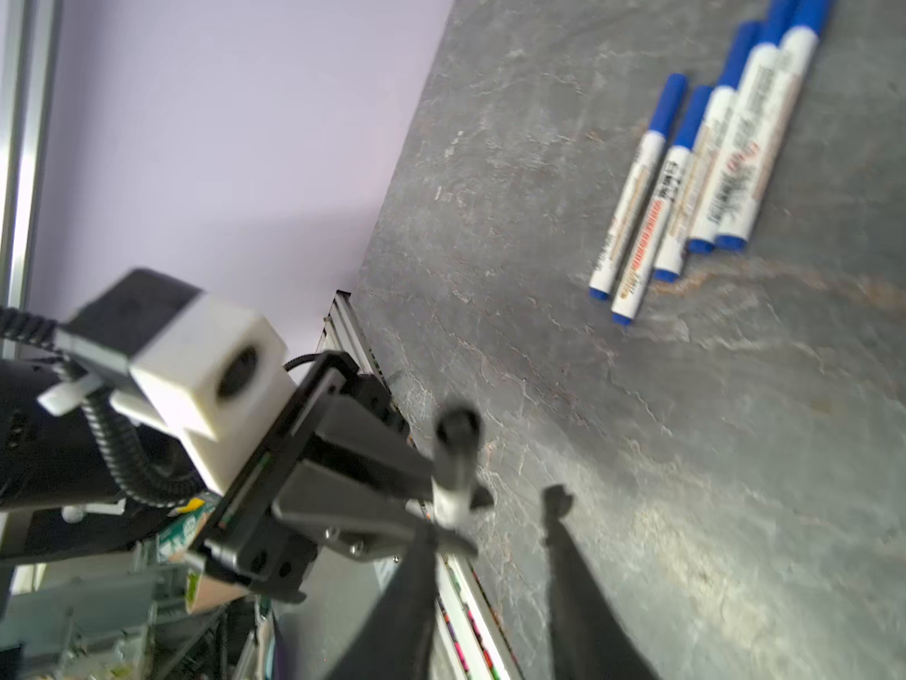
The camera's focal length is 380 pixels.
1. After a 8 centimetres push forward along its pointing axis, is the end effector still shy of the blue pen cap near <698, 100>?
yes
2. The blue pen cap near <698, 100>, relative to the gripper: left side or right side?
Relative to the end effector, the blue pen cap near <698, 100> falls on the right.
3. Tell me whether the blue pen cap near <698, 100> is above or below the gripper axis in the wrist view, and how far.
In the end effector frame, the vertical misalignment between the approach axis and the blue pen cap near <698, 100> is 9.8 centimetres up.
